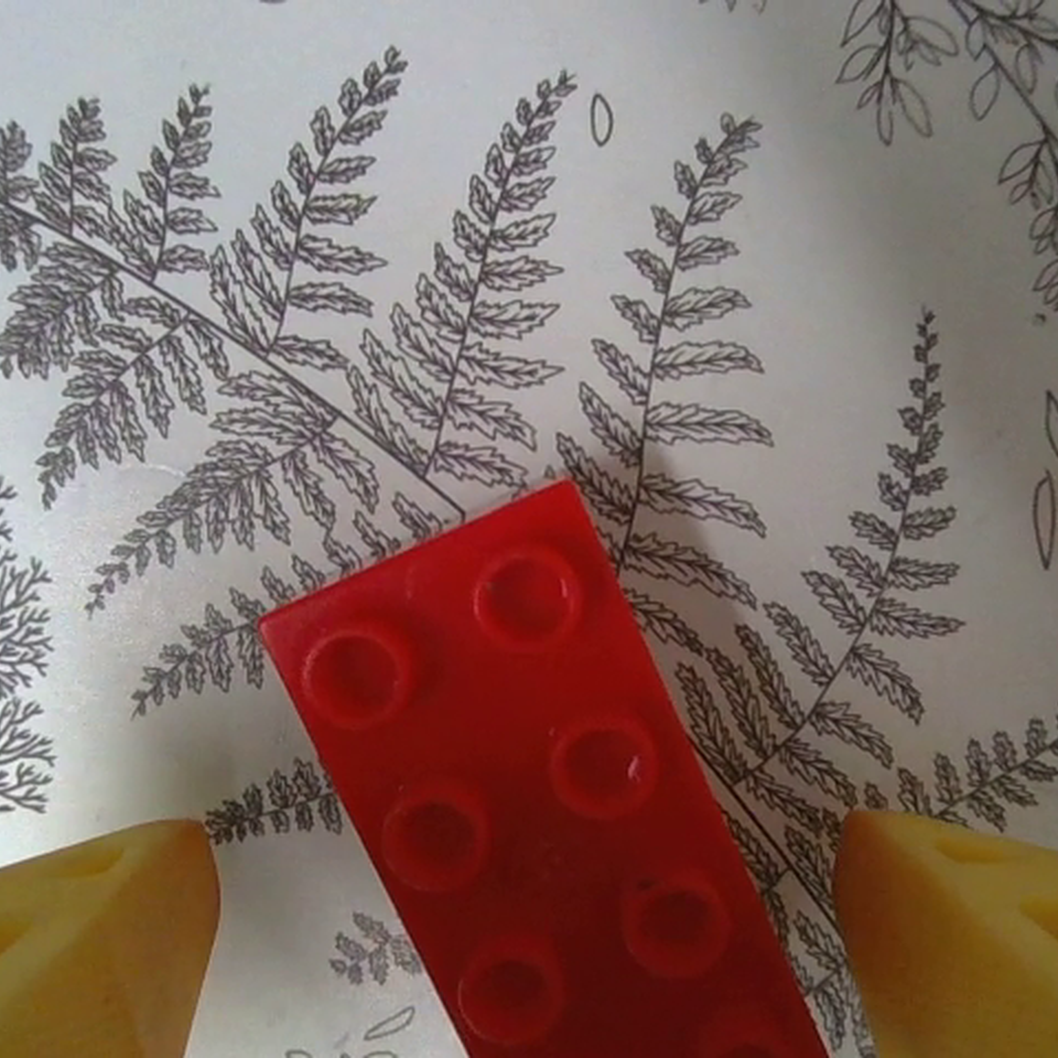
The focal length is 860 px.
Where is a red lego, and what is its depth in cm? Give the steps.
Pixel: (543, 772)
Opposite edges: (392, 903), (698, 766)
Apparent size = sqrt((698 - 392)^2 + (903 - 766)^2) = 335 px
Real size ≈ 3.1 cm
Depth = focal length * real size / apparent size = 860 * 3.1 / 335 = 8.0 cm
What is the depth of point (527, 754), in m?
0.08
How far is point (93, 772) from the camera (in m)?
0.10
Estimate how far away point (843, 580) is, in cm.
9.5
